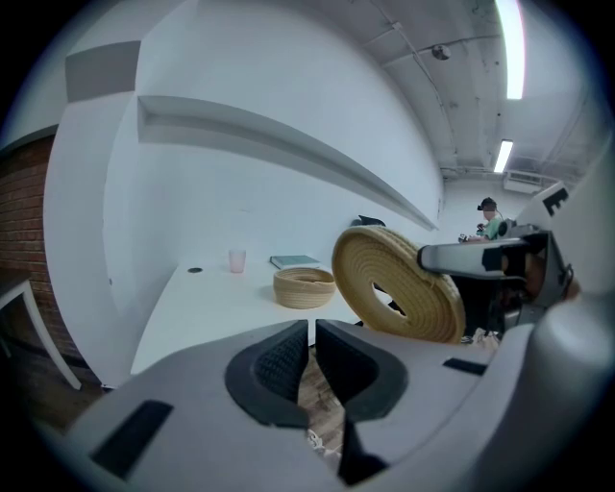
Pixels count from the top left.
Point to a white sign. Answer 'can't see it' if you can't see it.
can't see it

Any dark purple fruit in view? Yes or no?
no

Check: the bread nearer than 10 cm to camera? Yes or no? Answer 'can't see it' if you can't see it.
can't see it

